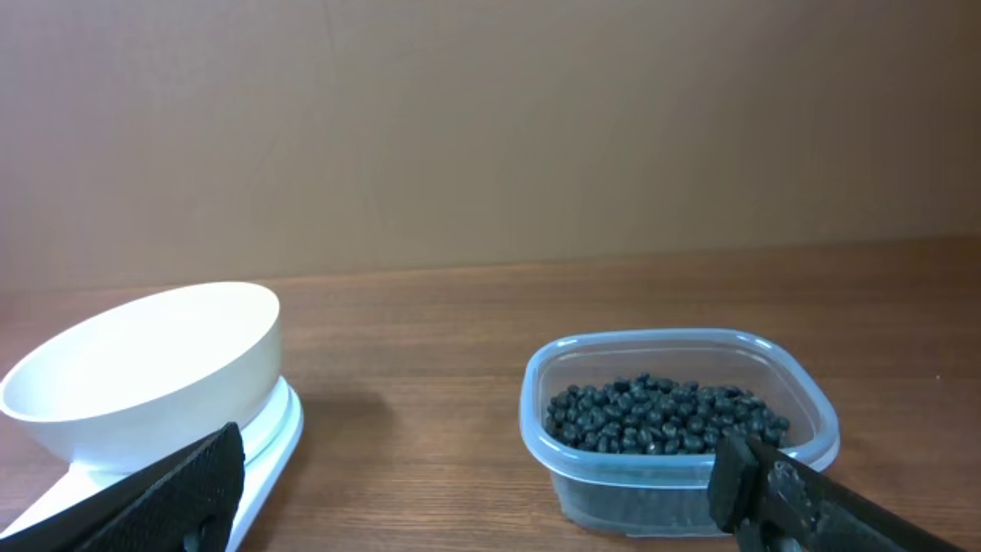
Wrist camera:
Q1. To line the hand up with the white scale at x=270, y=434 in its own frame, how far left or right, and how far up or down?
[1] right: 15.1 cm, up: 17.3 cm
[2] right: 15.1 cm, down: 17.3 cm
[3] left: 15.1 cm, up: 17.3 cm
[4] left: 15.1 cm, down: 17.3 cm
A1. [4]

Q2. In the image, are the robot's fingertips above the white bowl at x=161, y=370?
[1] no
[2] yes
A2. [1]

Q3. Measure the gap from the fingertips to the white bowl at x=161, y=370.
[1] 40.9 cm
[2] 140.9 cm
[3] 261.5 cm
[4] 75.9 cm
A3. [1]

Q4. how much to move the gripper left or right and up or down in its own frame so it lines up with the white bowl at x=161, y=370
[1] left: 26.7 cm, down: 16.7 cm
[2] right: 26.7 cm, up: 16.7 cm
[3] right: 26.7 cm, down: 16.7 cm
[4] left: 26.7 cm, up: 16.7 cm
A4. [1]

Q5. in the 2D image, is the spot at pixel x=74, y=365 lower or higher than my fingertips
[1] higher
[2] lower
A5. [1]

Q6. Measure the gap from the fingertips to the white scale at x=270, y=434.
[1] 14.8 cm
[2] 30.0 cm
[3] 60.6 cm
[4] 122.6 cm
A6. [2]

